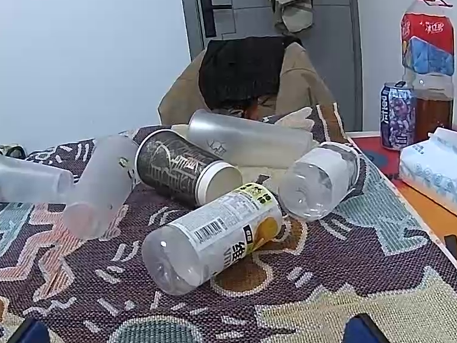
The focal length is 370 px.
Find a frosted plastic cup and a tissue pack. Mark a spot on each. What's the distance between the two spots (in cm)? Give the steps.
Frosted plastic cup: at (240, 142), depth ≈ 56.7 cm
Tissue pack: at (451, 169), depth ≈ 37.9 cm
Offset across the image ≈ 25.4 cm
Depth offset = 56.7 − 37.9 = 18.8 cm
Straight-line distance = √(offset across the image² + depth offset²) = √(25.4² + 18.8²) = 31.6 cm
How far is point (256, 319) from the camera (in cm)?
29.6
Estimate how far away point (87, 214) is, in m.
0.43
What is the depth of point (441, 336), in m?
0.23
